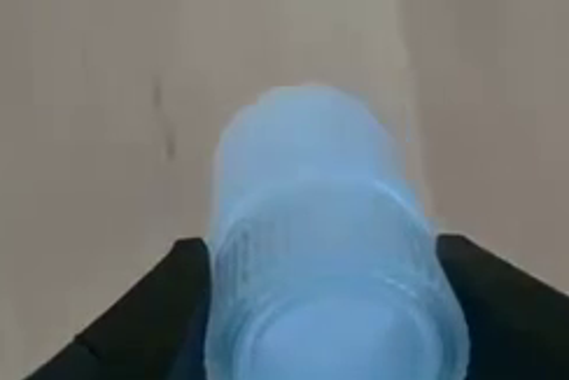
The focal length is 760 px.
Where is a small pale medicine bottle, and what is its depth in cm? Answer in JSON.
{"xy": [315, 269], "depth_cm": 8.5}
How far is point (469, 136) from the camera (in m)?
0.221
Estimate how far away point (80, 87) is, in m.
0.228
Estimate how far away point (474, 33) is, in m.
0.220
